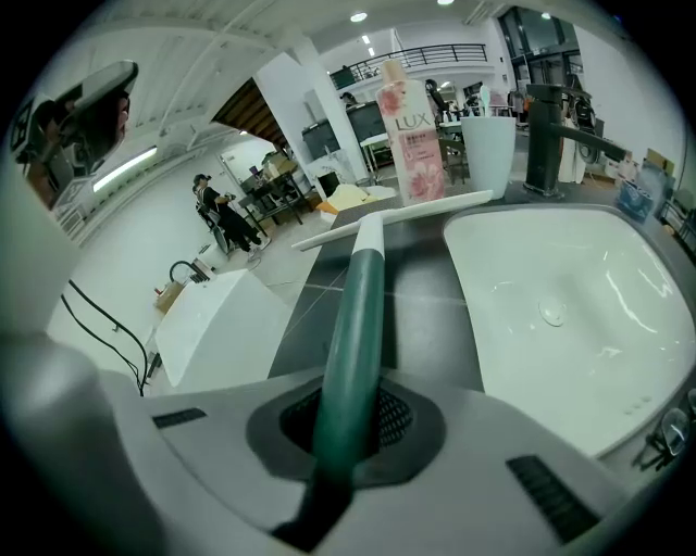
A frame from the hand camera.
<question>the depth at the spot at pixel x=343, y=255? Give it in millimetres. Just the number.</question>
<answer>227</answer>
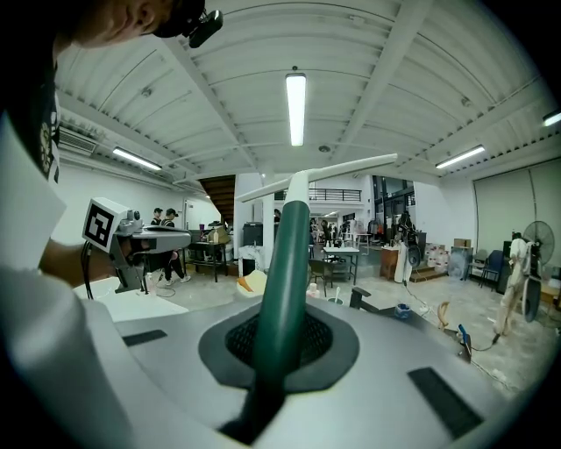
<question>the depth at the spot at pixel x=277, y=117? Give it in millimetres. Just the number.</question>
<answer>1701</answer>
